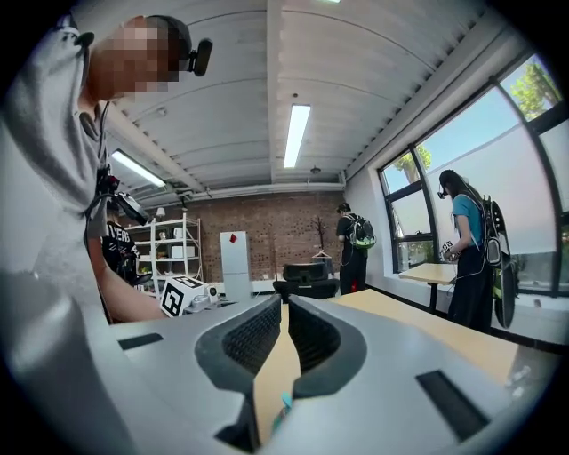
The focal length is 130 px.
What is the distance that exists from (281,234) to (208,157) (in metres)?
2.278

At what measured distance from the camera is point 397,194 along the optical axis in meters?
2.005

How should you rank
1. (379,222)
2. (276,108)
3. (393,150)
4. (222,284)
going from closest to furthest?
1. (276,108)
2. (393,150)
3. (379,222)
4. (222,284)

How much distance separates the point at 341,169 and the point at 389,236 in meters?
1.914

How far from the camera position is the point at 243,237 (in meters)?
2.586

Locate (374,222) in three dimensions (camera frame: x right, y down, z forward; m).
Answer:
(1.824, -0.151, 2.405)

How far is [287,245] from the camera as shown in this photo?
324.1cm

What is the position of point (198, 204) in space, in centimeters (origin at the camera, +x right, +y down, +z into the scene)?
(-226.1, -67.2, 319.6)

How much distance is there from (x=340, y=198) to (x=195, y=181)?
3.736 m

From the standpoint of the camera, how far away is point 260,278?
122.15 inches

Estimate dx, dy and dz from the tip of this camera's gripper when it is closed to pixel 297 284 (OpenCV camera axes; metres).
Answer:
(0.102, 0.337, 0.808)

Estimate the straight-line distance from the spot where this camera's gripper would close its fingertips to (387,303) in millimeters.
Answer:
952

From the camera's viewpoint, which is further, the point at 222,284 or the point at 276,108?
the point at 222,284

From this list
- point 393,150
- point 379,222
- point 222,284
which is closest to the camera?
point 393,150

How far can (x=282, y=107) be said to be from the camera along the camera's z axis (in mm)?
1359

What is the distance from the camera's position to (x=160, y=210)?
242.9 centimetres

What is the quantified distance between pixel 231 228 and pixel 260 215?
2.555ft

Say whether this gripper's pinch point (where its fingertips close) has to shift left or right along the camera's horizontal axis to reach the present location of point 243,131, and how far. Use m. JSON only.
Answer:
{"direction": "left", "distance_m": 0.601}

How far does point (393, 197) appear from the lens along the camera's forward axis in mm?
2127

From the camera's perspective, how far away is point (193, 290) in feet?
0.695

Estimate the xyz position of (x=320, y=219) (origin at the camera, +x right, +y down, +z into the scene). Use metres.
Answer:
(0.933, -0.259, 3.360)

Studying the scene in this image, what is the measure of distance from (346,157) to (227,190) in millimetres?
2746

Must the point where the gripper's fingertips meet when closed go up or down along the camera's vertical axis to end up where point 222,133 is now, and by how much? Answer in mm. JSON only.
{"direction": "up", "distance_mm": 1510}

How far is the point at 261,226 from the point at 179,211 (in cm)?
235.8

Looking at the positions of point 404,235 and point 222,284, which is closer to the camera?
point 404,235

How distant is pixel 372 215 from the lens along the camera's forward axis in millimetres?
2442

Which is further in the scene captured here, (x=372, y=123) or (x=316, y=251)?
(x=316, y=251)
